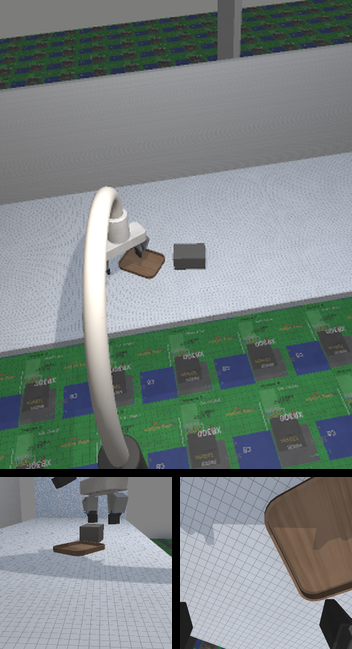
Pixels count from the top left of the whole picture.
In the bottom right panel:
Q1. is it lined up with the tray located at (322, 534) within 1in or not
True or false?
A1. false

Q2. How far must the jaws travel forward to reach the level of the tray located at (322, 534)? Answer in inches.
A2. 2.7

